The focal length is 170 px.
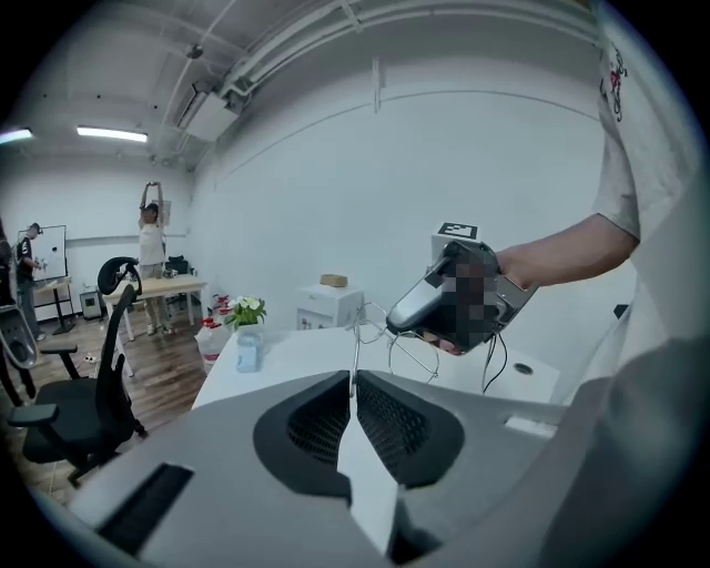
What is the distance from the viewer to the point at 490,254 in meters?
0.16

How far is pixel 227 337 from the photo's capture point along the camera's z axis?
1.21m

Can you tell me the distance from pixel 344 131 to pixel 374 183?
1.774 feet

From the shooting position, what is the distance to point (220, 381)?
0.916 feet

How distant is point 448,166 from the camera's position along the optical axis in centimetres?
73.0

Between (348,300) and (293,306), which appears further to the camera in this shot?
(293,306)

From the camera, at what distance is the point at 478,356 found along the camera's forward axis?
42.7 cm

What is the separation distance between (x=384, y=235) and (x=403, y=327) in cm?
87.2

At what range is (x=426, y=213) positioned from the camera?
0.83 metres

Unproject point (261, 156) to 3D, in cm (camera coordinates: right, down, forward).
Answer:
(-101.0, -142.2, 141.6)

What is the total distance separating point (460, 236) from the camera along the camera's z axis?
19.1 centimetres

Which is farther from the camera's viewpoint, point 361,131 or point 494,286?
point 361,131

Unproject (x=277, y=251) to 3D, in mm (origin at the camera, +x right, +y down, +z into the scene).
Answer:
(-678, -320, 1402)

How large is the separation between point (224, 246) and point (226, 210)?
0.51m

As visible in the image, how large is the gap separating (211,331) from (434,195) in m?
1.80

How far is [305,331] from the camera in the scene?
1.903 ft

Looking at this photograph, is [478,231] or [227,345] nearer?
[478,231]
